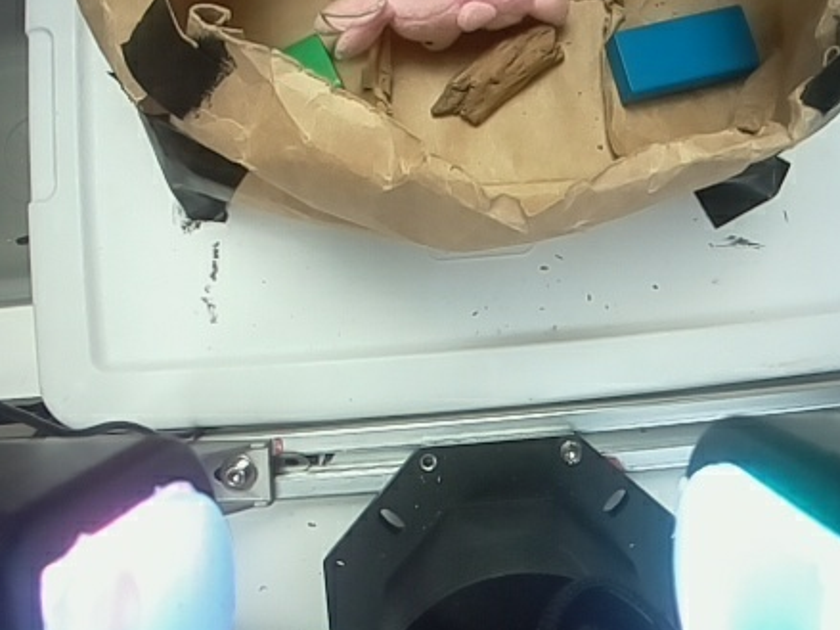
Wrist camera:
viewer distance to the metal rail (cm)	27.0
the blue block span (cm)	6.4
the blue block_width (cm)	3.1
